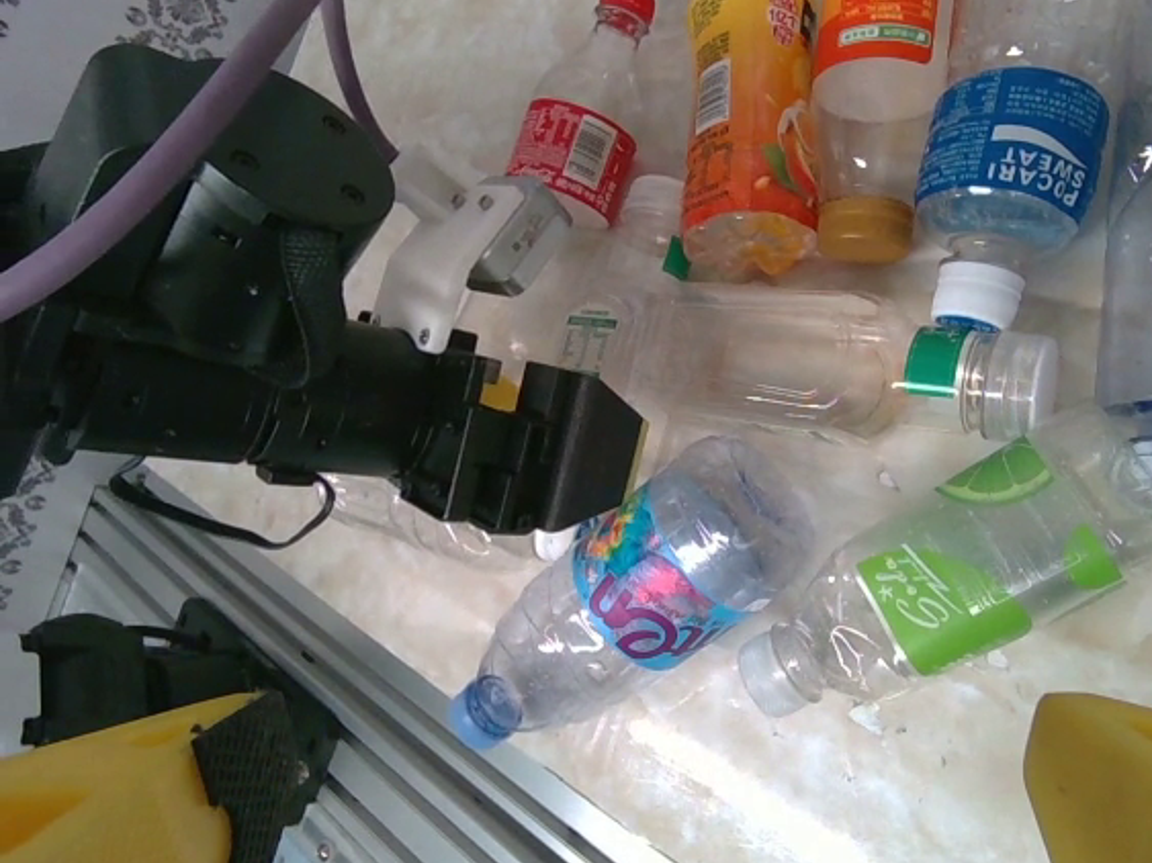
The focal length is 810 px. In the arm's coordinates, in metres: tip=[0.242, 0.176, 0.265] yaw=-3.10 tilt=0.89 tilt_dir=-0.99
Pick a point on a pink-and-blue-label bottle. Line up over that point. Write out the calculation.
Pink-and-blue-label bottle: pixel (657, 596)
Going straight down, the gripper lands at: (1024, 679)
Error right in the image ≈ -0.117 m
Error up in the image ≈ 0.033 m
Image right, in the arm's axes = (cos(yaw), sin(yaw)) = (cos(-3.10), sin(-3.10)) = (-0.999, -0.042)
Image up, in the arm's axes = (-sin(yaw), cos(yaw)) = (0.042, -0.999)
Move = error right × image right + error up × image up = -0.117 × (-0.999, -0.042) + 0.033 × (0.042, -0.999) = (0.118, -0.028) m
Goal = tip + move = (0.242, 0.176) + (0.118, -0.028) = (0.360, 0.148) m
Length of the move = √(0.118² + (-0.028)²) = 0.121 m
Lined up already (within 0.02 m)? 0.121 ≥ 0.02, so no
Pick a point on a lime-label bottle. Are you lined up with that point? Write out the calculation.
Lime-label bottle: pixel (960, 579)
Going straight down, the gripper lands at: (1024, 679)
Error right in the image ≈ -0.007 m
Error up in the image ≈ 0.033 m
Image right, in the arm's axes = (cos(yaw), sin(yaw)) = (cos(-3.10), sin(-3.10)) = (-0.999, -0.042)
Image up, in the arm's axes = (-sin(yaw), cos(yaw)) = (0.042, -0.999)
Move = error right × image right + error up × image up = -0.007 × (-0.999, -0.042) + 0.033 × (0.042, -0.999) = (0.008, -0.033) m
Goal = tip + move = (0.242, 0.176) + (0.008, -0.033) = (0.250, 0.143) m
Length of the move = √(0.008² + (-0.033)²) = 0.034 m
Lined up (within 0.02 m)? 0.034 ≥ 0.02, so no
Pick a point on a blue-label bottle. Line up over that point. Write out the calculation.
Blue-label bottle: pixel (1009, 144)
Going straight down, the gripper lands at: (1024, 679)
Error right in the image ≈ 0.029 m
Error up in the image ≈ 0.181 m
Image right, in the arm's axes = (cos(yaw), sin(yaw)) = (cos(-3.10), sin(-3.10)) = (-0.999, -0.042)
Image up, in the arm's axes = (-sin(yaw), cos(yaw)) = (0.042, -0.999)
Move = error right × image right + error up × image up = 0.029 × (-0.999, -0.042) + 0.181 × (0.042, -0.999) = (-0.021, -0.182) m
Goal = tip + move = (0.242, 0.176) + (-0.021, -0.182) = (0.221, -0.006) m
Length of the move = √((-0.021)² + (-0.182)²) = 0.183 m
Lined up already (within 0.02 m)? 0.183 ≥ 0.02, so no
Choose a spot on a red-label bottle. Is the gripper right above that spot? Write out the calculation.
Red-label bottle: pixel (582, 131)
Going straight down, the gripper lands at: (1024, 679)
Error right in the image ≈ -0.166 m
Error up in the image ≈ 0.267 m
Image right, in the arm's axes = (cos(yaw), sin(yaw)) = (cos(-3.10), sin(-3.10)) = (-0.999, -0.042)
Image up, in the arm's axes = (-sin(yaw), cos(yaw)) = (0.042, -0.999)
Move = error right × image right + error up × image up = -0.166 × (-0.999, -0.042) + 0.267 × (0.042, -0.999) = (0.177, -0.260) m
Goal = tip + move = (0.242, 0.176) + (0.177, -0.260) = (0.419, -0.084) m
Length of the move = √(0.177² + (-0.260)²) = 0.315 m
Lined up (within 0.02 m)? 0.315 ≥ 0.02, so no
